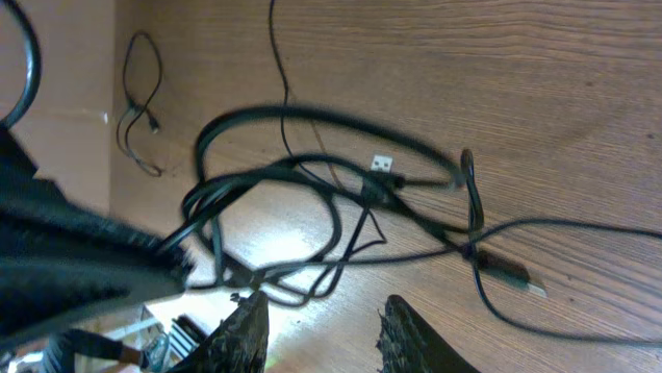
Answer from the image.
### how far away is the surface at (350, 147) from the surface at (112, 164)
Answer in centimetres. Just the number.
67.1

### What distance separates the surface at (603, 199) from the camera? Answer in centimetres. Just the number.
24.4

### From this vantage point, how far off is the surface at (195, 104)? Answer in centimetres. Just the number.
55.6

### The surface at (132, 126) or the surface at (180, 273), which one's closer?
surface at (180, 273)

